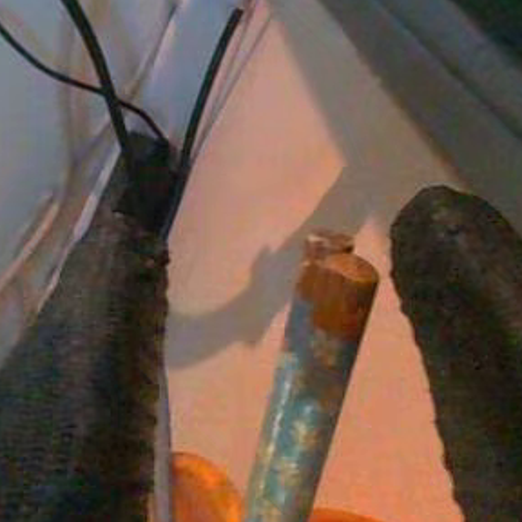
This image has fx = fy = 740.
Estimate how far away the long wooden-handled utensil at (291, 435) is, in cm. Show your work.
Physical span: about 1.0 cm
Edges: (262, 428), (331, 445)
Span in the image = sqrt((331 - 262)^2 + (445 - 428)^2) = 71 px
Depth = focal length * physical span / span in the image = 740 * 1.0 / 71 = 10.4 cm
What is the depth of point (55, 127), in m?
0.45
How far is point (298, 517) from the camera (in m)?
0.12
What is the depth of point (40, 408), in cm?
6.5
